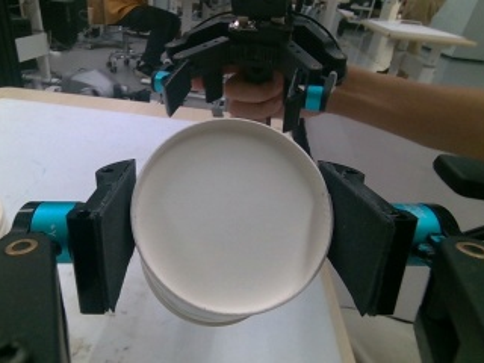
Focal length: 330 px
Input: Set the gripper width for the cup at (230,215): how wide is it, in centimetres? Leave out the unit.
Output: 5.0
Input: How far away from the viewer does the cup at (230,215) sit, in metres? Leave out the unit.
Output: 0.082
